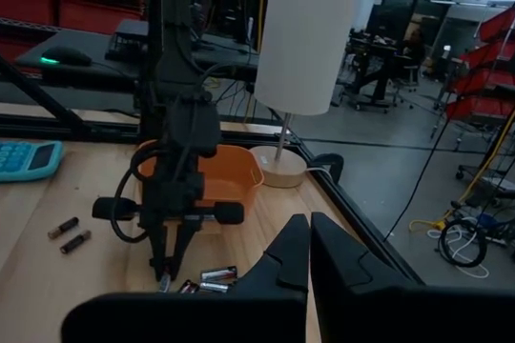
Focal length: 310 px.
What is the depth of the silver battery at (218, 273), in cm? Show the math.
Physical size ≈ 5.0 cm
Edge pixels: (200, 276), (237, 271)
Size in the image = √((237 - 200)² + (276 - 271)²) = 37 px
Depth = focal length · physical size / size in the image = 310 · 5.0 / 37 = 41.9 cm
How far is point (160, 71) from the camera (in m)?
0.412
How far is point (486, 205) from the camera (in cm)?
251.0
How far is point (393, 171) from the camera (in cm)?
296.7
